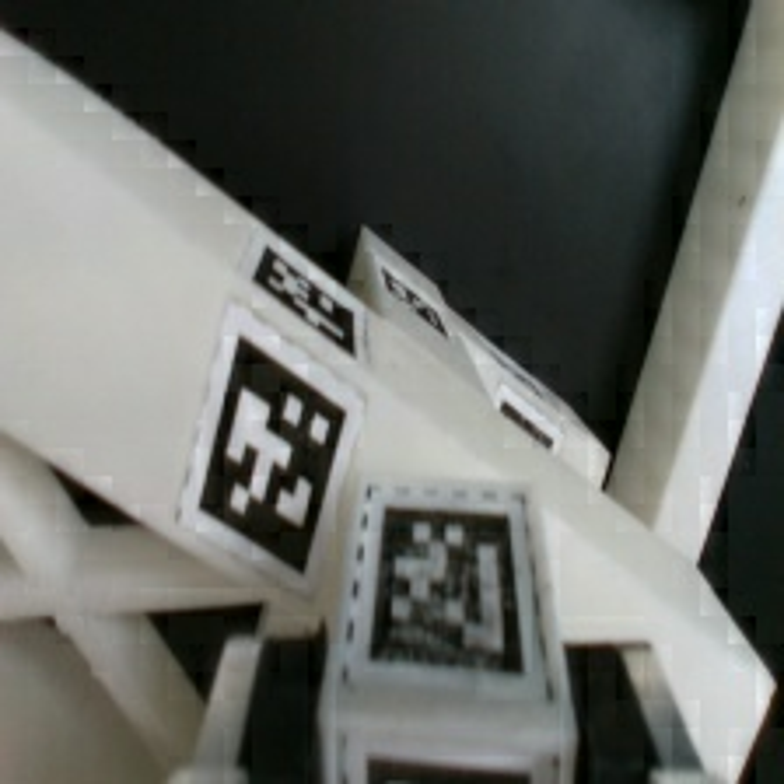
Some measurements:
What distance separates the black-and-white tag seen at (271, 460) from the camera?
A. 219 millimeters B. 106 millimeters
B.
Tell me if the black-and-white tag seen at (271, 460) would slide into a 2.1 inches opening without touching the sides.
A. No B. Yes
B.
